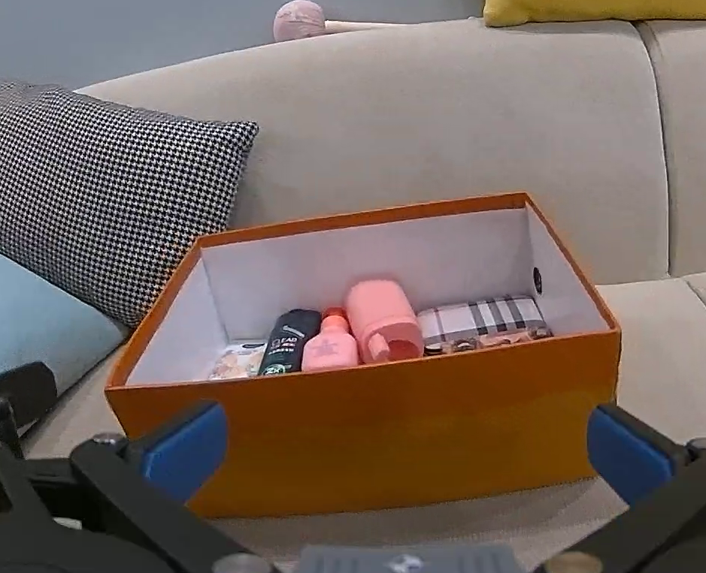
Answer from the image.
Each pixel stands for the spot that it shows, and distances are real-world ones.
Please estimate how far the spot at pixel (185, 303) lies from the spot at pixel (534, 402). Roughly 28.2 centimetres
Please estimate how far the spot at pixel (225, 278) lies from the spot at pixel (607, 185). Roughly 41.2 centimetres
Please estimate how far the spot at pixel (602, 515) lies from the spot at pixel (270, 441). Roughly 20.9 centimetres
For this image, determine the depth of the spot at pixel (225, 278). Roughly 50.0 centimetres
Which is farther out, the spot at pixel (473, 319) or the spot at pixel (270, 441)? The spot at pixel (473, 319)
